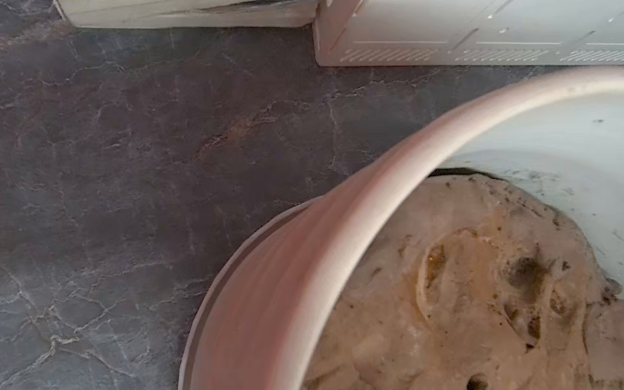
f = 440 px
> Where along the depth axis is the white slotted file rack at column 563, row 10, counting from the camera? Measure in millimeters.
Estimated at 280 millimeters.
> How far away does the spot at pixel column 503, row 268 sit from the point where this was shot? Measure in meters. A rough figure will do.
Close to 0.15 meters.
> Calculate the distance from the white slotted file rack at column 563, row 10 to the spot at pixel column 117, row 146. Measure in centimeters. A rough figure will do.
Around 26 centimeters.
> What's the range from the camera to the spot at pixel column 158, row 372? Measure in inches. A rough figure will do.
Around 9 inches.
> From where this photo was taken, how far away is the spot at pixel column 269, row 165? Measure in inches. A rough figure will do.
The depth is 11 inches.
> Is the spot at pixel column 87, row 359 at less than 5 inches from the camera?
nope
